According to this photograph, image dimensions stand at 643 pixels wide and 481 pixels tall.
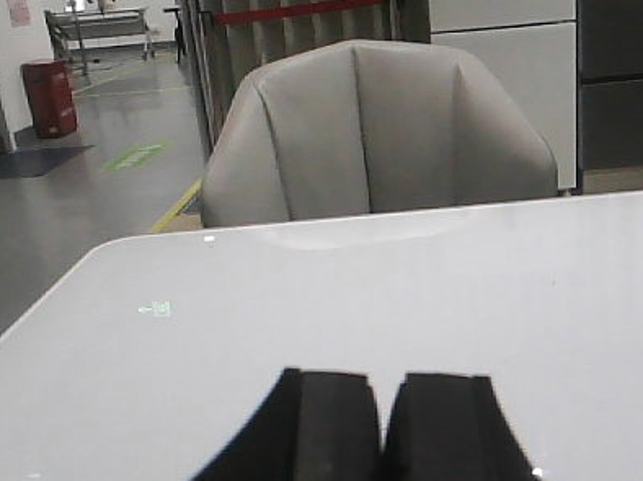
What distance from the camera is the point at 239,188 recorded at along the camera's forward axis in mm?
1079

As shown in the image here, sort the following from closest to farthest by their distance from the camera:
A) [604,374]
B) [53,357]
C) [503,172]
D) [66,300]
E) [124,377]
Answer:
[604,374] → [124,377] → [53,357] → [66,300] → [503,172]

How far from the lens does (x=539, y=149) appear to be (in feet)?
3.46

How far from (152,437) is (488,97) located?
75.0 cm

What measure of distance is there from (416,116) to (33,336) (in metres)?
0.63

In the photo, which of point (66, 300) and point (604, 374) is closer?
point (604, 374)

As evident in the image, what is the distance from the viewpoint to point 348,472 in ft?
0.29

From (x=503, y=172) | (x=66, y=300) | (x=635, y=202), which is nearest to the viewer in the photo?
(x=66, y=300)

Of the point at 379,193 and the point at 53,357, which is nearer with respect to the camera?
the point at 53,357

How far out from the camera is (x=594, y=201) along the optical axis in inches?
34.94

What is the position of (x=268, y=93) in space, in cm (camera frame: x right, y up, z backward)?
(-7.4, 20.7, -114.0)

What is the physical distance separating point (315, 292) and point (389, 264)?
8.8cm

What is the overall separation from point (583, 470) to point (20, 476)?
1.080 feet

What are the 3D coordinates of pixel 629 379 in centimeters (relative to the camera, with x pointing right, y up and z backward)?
(20.0, -9.0, -50.6)

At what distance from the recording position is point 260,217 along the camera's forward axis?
108.5cm

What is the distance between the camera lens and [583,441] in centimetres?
44.7

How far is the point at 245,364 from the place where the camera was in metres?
0.60

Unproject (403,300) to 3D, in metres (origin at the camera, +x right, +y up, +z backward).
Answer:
(0.070, -0.052, -0.680)

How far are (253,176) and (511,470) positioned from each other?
3.346ft

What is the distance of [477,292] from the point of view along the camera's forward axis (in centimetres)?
67.9

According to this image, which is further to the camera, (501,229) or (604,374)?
(501,229)

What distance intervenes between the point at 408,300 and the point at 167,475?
27.4cm

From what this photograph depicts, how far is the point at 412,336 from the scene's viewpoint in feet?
2.00
